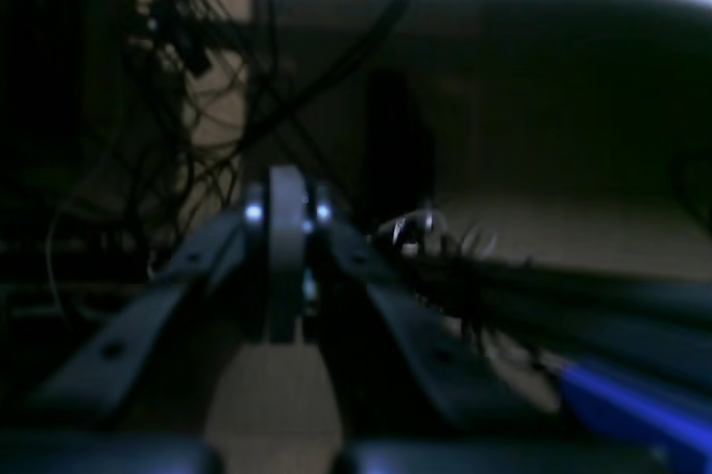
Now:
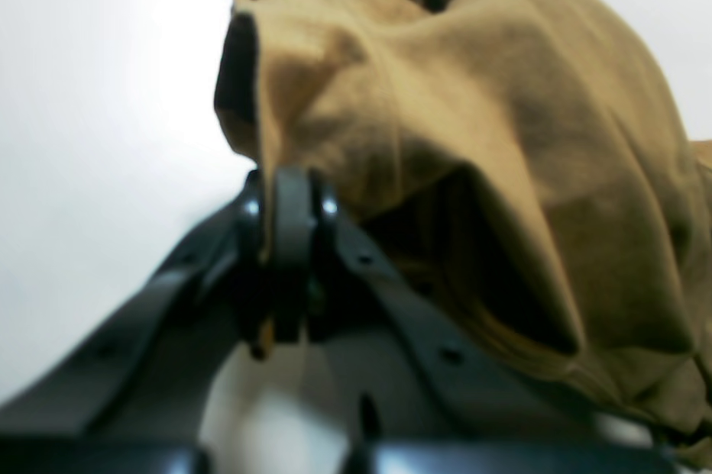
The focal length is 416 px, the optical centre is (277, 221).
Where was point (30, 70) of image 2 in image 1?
out of view
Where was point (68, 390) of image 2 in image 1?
on the gripper
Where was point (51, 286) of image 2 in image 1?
out of view
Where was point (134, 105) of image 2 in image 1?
out of view
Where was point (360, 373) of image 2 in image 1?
on the gripper
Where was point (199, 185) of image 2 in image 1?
out of view
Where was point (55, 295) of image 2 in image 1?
out of view
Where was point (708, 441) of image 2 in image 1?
out of view
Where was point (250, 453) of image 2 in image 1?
out of view
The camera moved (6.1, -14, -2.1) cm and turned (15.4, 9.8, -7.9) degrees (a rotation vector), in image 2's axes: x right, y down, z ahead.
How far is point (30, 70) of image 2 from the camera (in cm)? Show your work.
Same point in image 1: out of view, so can't triangulate
Estimated depth ≈ 19.0 cm
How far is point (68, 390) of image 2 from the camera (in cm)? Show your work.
Same point in image 1: it moves with the camera, so can't triangulate
Estimated depth ≈ 5.5 cm
